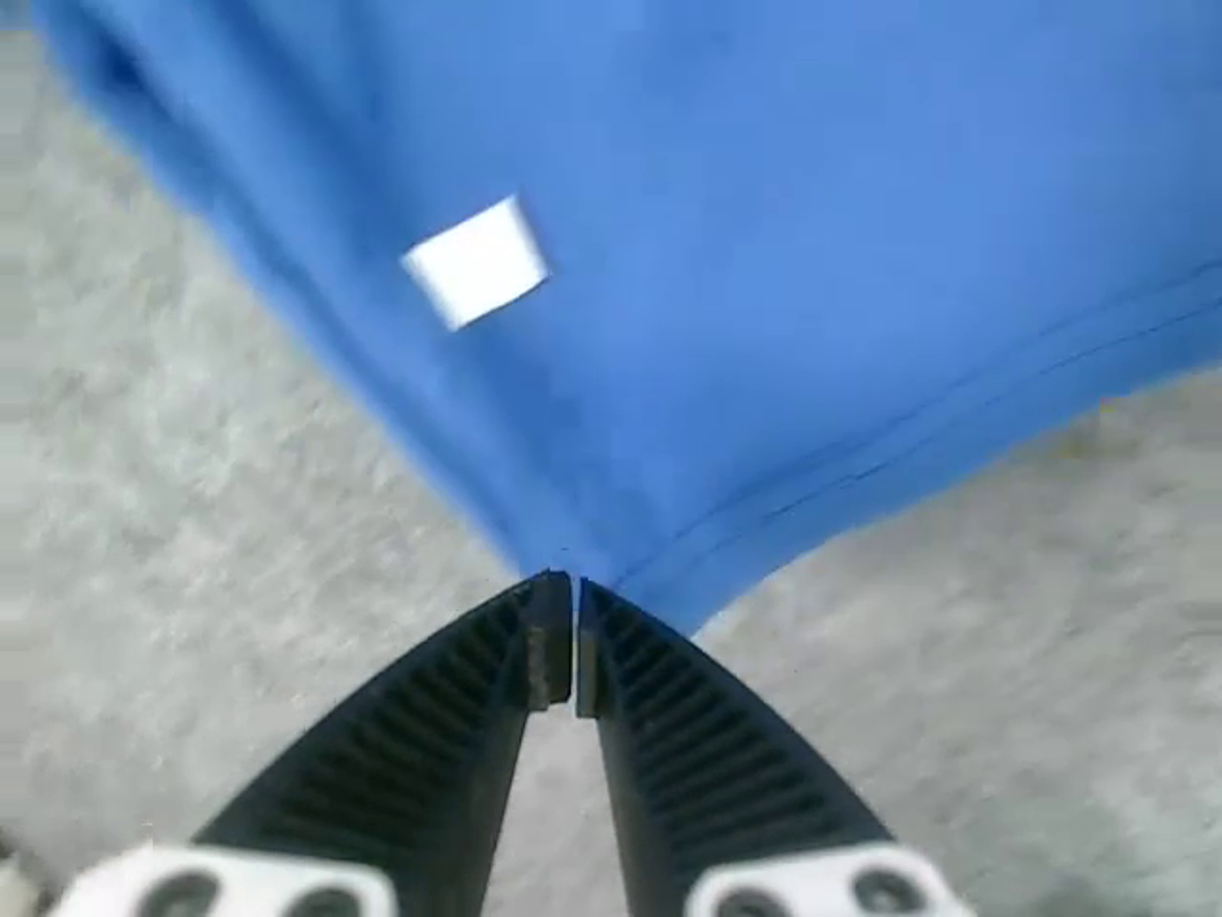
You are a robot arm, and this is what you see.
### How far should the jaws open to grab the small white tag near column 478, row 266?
It measures about 2.1 centimeters.

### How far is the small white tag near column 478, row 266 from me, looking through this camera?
Estimated at 15.4 centimeters.

